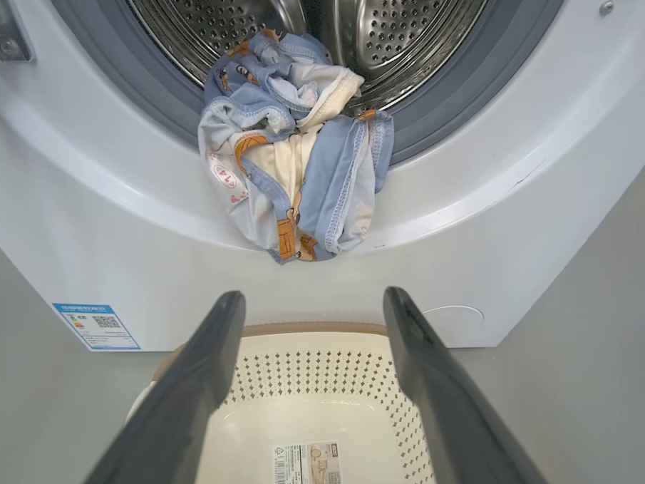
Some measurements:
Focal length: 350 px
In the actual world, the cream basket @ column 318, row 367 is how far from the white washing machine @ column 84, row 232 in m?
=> 0.279m.
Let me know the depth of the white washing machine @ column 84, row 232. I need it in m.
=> 0.296m.
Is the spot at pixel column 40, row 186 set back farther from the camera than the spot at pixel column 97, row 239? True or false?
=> False.
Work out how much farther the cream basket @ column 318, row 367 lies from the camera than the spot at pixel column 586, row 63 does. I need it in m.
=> 0.186m.
